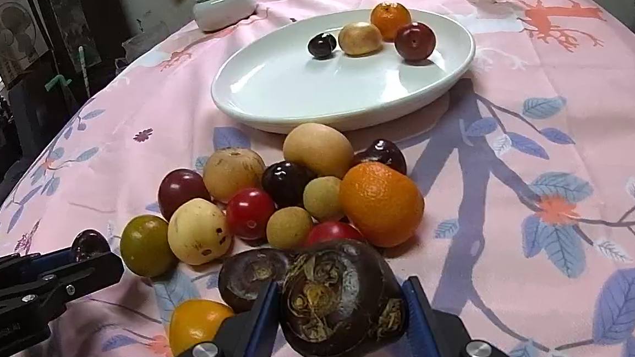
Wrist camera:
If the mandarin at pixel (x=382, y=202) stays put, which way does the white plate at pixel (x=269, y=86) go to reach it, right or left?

Right

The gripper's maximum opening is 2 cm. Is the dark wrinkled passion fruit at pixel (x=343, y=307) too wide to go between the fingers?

Yes

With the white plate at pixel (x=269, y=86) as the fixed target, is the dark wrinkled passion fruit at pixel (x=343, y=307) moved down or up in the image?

Up

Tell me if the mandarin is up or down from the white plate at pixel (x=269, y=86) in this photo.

Down

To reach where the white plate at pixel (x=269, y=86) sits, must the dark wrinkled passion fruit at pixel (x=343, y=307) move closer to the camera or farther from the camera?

Farther

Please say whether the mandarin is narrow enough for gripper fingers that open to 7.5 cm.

Yes

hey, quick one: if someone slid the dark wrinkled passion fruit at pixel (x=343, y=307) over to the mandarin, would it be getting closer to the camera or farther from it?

Farther

